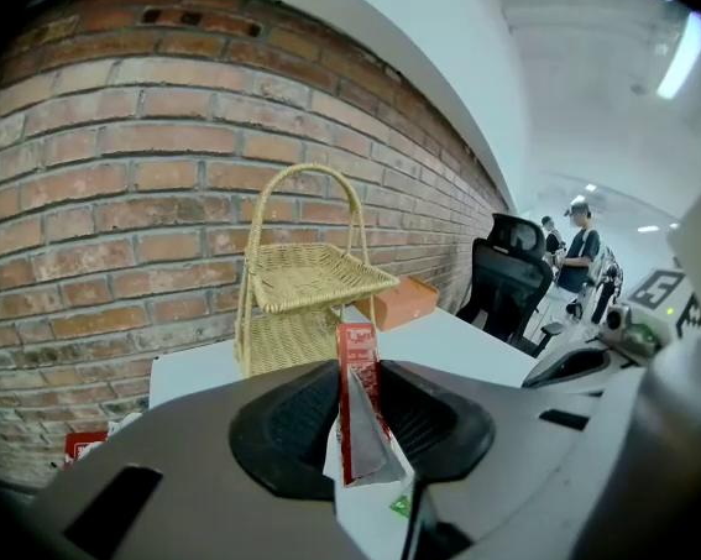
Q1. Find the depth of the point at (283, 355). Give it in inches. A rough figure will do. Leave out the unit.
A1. 13

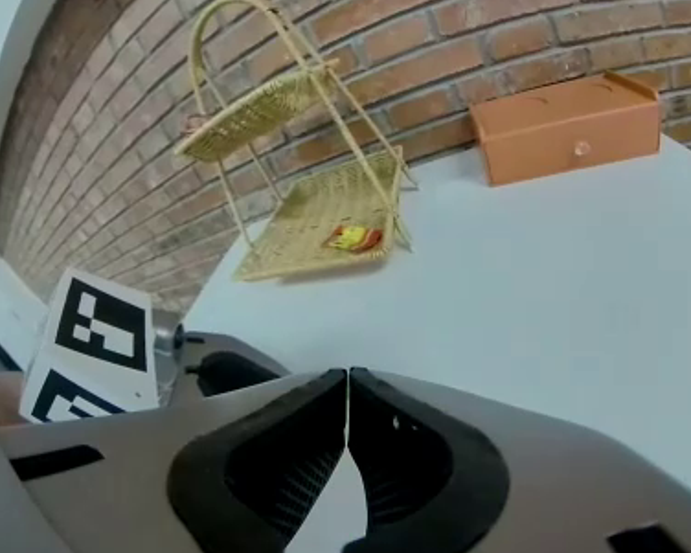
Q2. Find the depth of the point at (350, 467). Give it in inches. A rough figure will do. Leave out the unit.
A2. 7

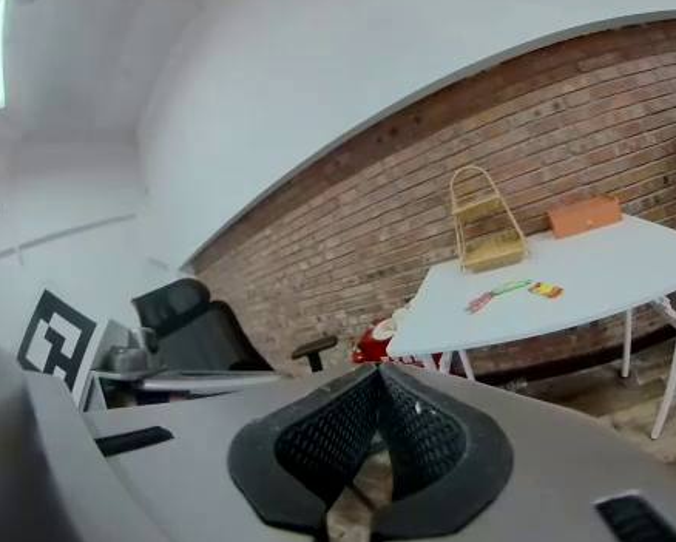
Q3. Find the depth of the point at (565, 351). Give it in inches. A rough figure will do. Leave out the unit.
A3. 30

